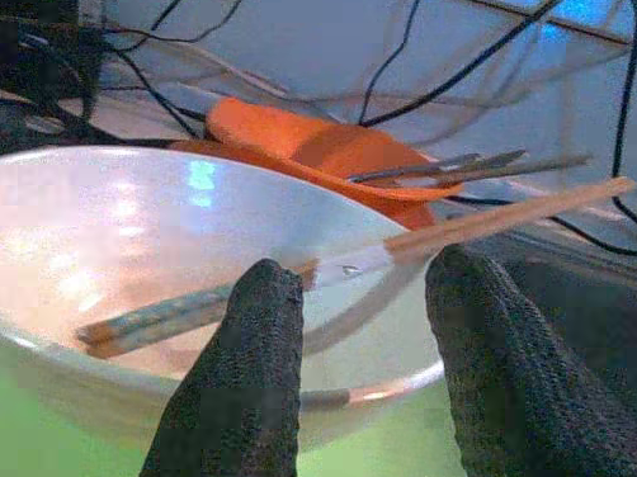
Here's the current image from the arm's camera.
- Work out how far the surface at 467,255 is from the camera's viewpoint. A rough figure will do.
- 4 in.
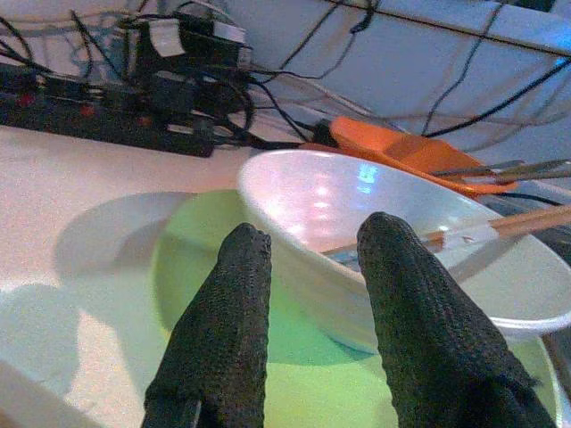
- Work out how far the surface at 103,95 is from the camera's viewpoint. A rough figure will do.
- 14 in.
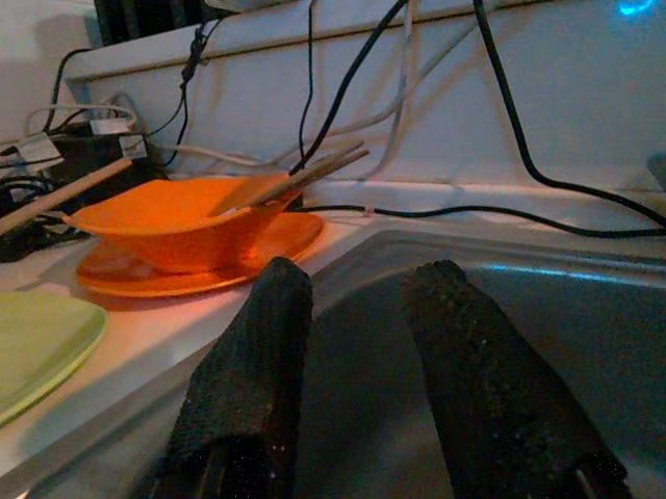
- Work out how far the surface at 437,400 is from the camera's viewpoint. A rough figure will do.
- 3 in.
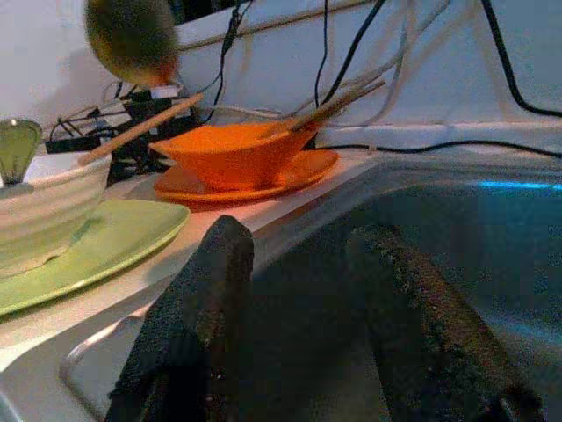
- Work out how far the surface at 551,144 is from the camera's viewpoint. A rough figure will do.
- 14 in.
